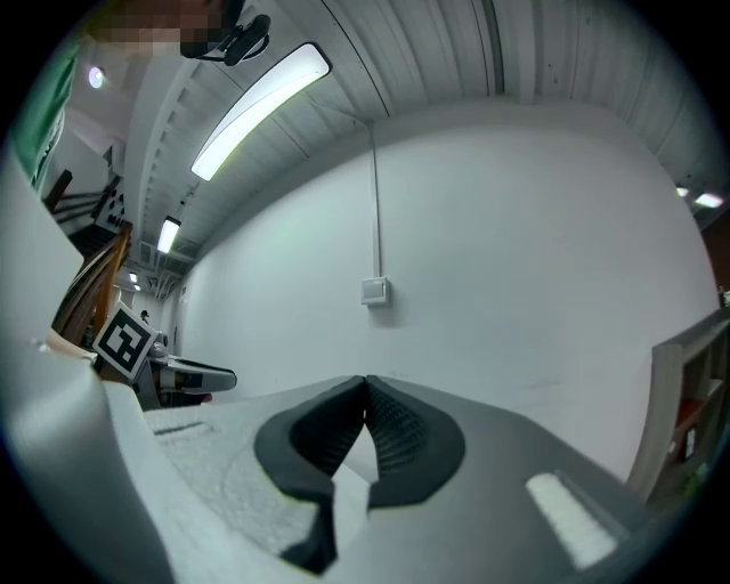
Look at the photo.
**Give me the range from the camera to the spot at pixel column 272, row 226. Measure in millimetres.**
That's 1062 millimetres.

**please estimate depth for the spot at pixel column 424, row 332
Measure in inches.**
It's roughly 19.7 inches from the lens.

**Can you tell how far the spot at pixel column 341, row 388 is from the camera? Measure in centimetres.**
Around 9.4 centimetres.

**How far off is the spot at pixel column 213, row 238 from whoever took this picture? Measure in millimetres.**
I'd say 1799 millimetres.

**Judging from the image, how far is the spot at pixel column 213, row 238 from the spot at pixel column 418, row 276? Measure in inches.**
That's roughly 103.1 inches.

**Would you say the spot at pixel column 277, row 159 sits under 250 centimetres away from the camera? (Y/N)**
Y

